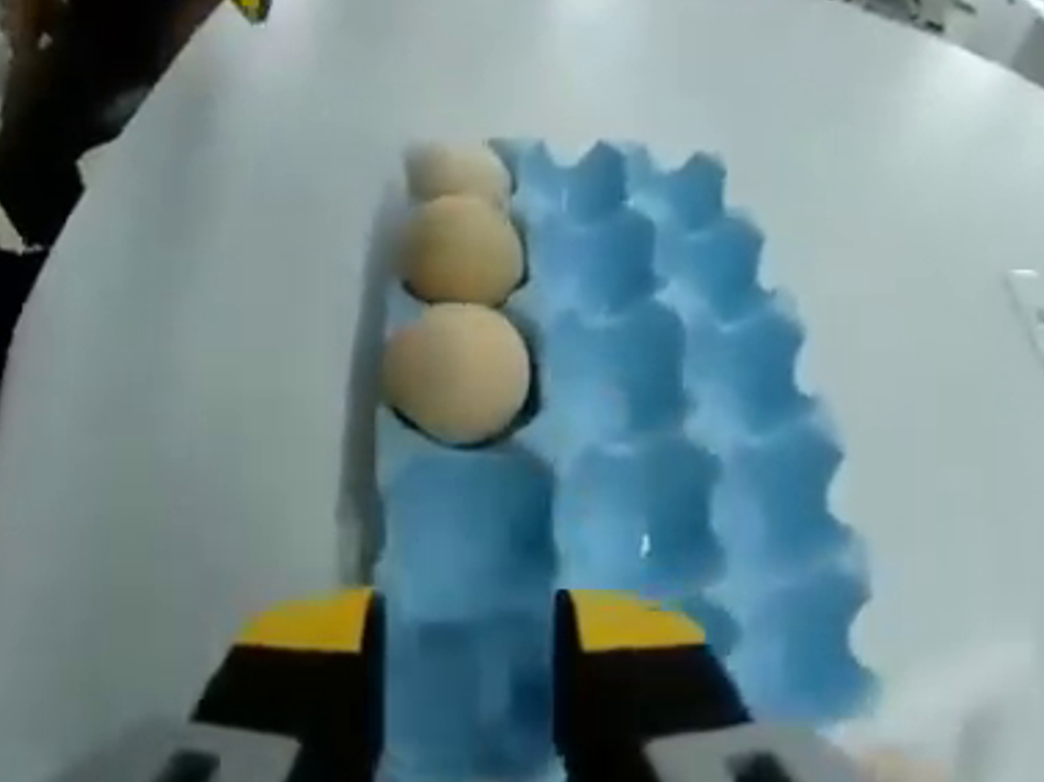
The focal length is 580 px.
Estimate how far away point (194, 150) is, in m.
0.295
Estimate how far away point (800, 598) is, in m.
0.139
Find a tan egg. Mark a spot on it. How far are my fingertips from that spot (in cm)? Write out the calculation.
Where the fingertips would meet: at (518, 556), depth ≈ 12.8 cm
Tan egg: at (458, 359), depth ≈ 15.4 cm
Forward = object depth - fingertip depth = 15.4 - 12.8 = 2.6 cm
Right of the fingertips ≈ -1.4 cm
Down from the fingertips ≈ -4.5 cm
Total distance = sqrt(forward^2 + right^2 + down^2) = sqrt(2.6^2 + (-1.4)^2 + (-4.5)^2) = 5.4 cm
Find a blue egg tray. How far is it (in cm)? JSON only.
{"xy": [667, 461], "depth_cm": 15.9}
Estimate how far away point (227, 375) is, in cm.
20.9
